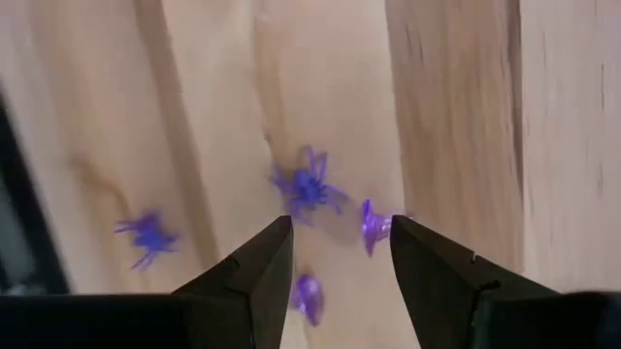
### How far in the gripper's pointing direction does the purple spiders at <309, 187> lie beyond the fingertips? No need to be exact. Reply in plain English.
Looks like 0.03 m.

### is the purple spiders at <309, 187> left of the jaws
Yes.

